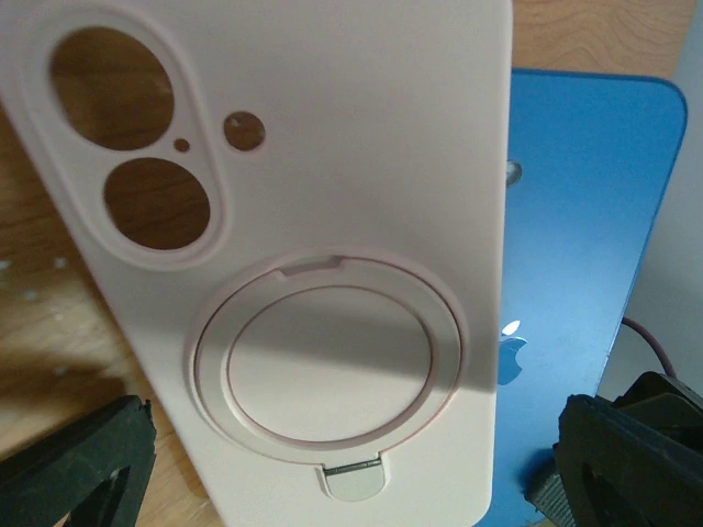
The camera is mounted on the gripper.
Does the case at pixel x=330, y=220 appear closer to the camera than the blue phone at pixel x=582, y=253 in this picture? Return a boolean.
True
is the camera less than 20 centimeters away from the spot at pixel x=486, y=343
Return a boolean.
True
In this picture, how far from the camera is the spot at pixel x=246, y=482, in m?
0.105 meters from the camera.
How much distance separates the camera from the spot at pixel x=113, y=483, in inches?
Roughly 3.2 inches.
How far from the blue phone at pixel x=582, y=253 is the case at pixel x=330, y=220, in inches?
Around 2.8 inches.
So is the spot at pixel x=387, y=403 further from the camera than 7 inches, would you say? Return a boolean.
False
